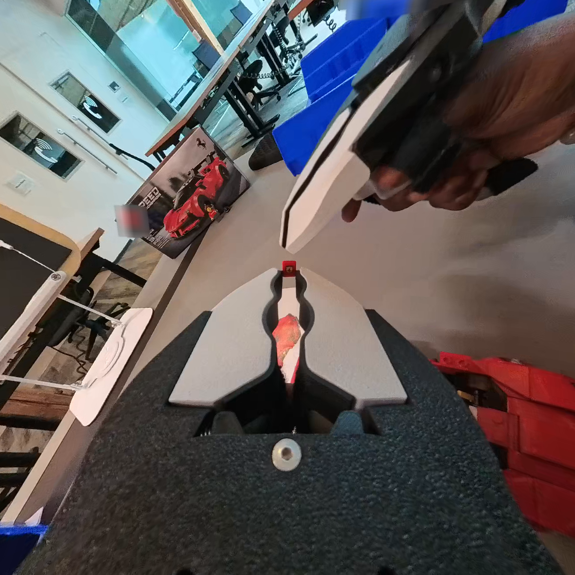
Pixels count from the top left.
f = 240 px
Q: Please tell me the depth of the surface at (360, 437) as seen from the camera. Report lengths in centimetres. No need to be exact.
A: 5
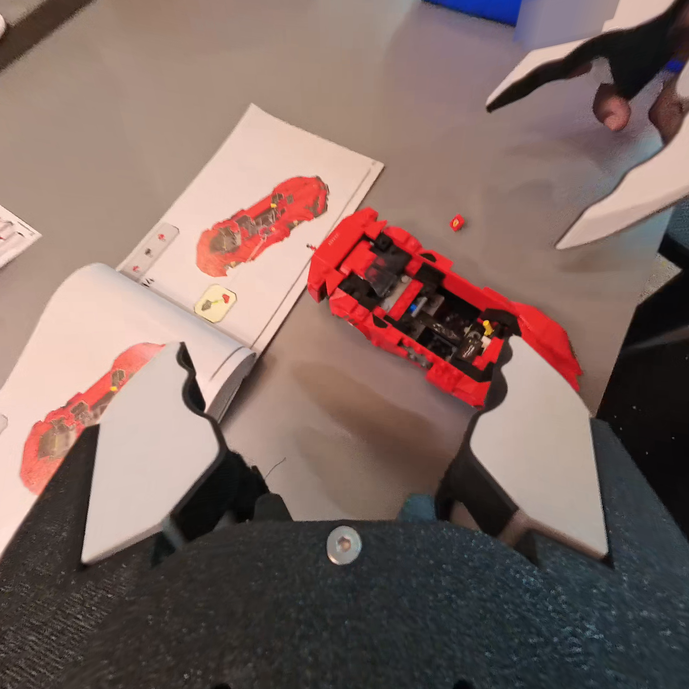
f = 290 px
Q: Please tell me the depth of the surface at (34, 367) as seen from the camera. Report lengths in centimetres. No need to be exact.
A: 18
